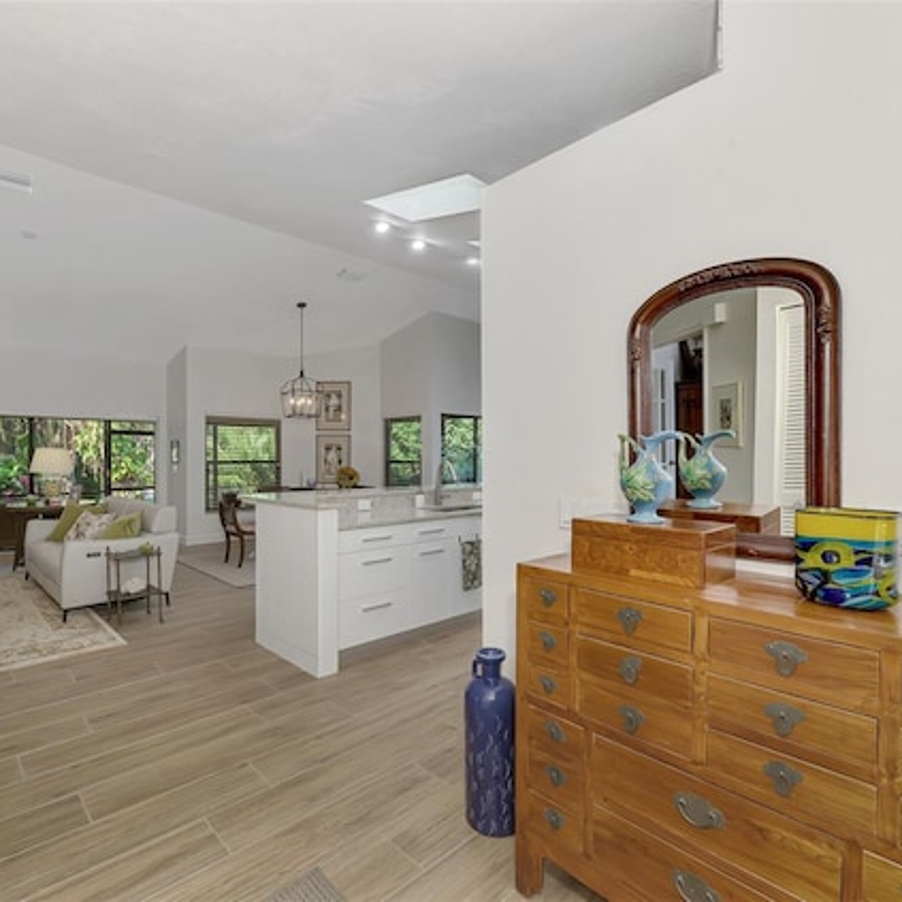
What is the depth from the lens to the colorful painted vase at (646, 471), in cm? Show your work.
Edges: (648, 437), (647, 523)
Real size parallel to the image plane ≈ 25.7 cm
Size in the image = sqrt((648 - 647)^2 + (523 - 437)^2) = 86 px
Focal length ≈ 550 px
Depth = focal length * real size / size in the image = 550 * 25.7 / 86 = 164.4 cm
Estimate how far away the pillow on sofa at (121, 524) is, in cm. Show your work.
Edges: (96, 533), (142, 527)
Real size parallel to the image plane ≈ 39.4 cm
Size in the image = sqrt((142 - 96)^2 + (533 - 527)^2) = 46 px
Depth = focal length * real size / size in the image = 550 * 39.4 / 46 = 471.1 cm
